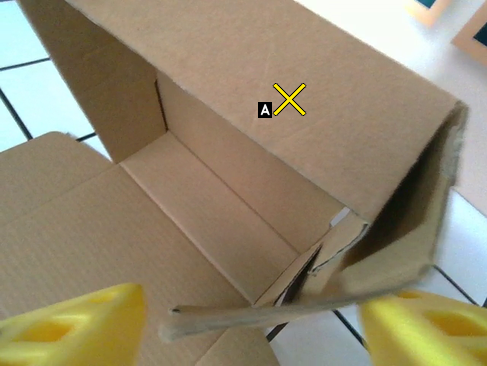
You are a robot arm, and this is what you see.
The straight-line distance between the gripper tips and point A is 6.0 centimetres.
